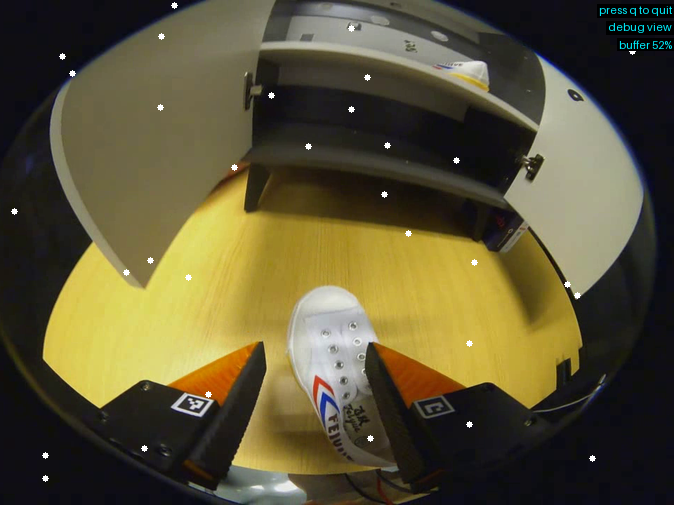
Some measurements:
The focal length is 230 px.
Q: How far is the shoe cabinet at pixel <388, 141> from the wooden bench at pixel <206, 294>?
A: 48.5 centimeters
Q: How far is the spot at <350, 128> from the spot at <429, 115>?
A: 21.2 centimeters
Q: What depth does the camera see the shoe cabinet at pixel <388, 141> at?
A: 43.9 centimeters
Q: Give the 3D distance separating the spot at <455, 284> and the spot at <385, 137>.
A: 40.3 centimeters
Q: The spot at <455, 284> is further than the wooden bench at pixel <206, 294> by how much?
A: 7.6 centimeters
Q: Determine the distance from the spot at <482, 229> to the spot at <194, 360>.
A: 52.4 centimeters
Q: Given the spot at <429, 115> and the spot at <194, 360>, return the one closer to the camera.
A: the spot at <194, 360>
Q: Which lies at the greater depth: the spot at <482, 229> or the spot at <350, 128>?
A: the spot at <350, 128>
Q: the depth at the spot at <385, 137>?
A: 46.6 centimeters
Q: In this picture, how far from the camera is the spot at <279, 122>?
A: 42.3 centimeters
